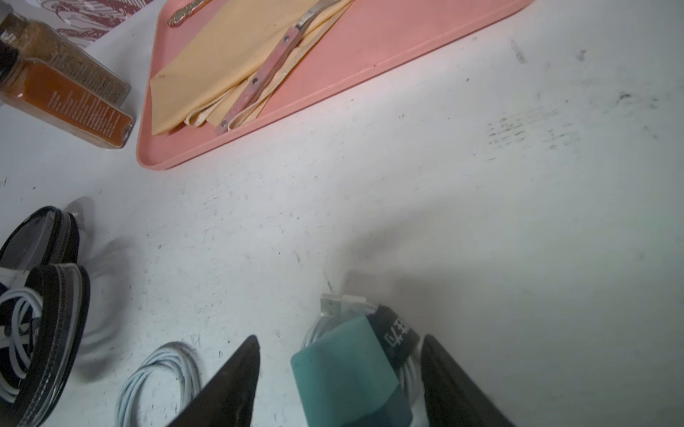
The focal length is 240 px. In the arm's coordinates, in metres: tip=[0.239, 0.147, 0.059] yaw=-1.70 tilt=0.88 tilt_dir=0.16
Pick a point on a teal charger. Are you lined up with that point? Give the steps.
Teal charger: pixel (344, 369)
Where the gripper would land if lowered straight down: (349, 344)
Offset right in the picture ≈ -0.003 m
Offset up in the picture ≈ -0.009 m
Picture right, in the arm's axes = (cos(yaw), sin(yaw)) = (cos(-1.70), sin(-1.70)) = (-0.129, -0.992)
Picture up, in the arm's axes = (-sin(yaw), cos(yaw)) = (0.992, -0.129)
Move = offset right * picture right + offset up * picture up = -0.003 * (-0.129, -0.992) + (-0.009) * (0.992, -0.129) = (-0.009, 0.004) m
Target = tip + move = (0.239, 0.147) + (-0.009, 0.004) = (0.230, 0.151) m
Distance to move = sqrt((-0.009)^2 + 0.004^2) = 0.010 m
Lined up (within 0.02 m)? 0.010 < 0.02, so yes
